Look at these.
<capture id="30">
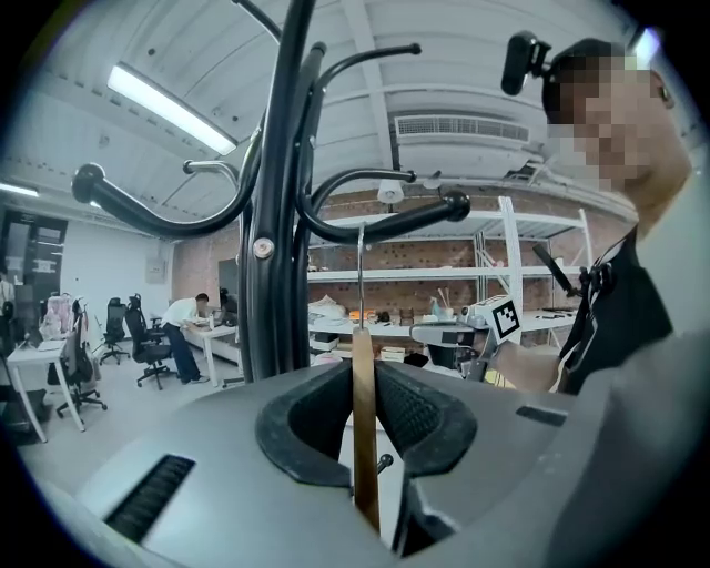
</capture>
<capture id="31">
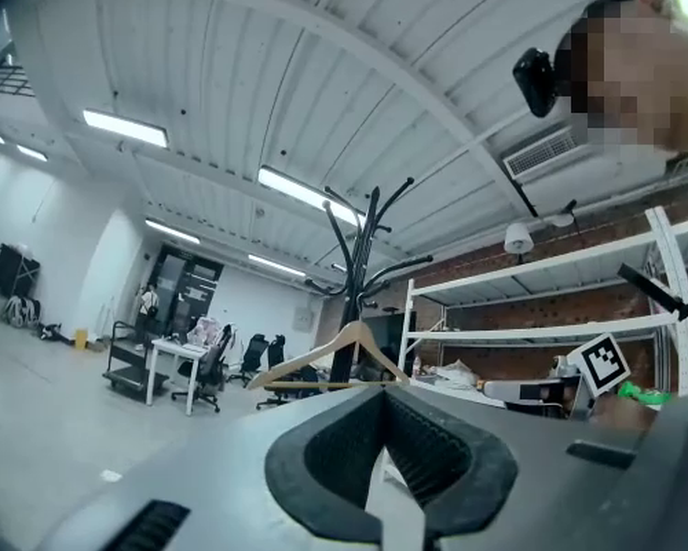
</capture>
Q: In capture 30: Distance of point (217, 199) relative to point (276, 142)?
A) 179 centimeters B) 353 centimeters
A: B) 353 centimeters
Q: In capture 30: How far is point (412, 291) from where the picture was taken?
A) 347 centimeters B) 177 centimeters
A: B) 177 centimeters
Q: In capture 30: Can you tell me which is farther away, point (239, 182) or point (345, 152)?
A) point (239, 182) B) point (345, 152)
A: B) point (345, 152)
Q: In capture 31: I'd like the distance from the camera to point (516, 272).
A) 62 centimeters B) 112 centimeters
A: B) 112 centimeters
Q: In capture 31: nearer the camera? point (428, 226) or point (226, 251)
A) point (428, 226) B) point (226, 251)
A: A) point (428, 226)
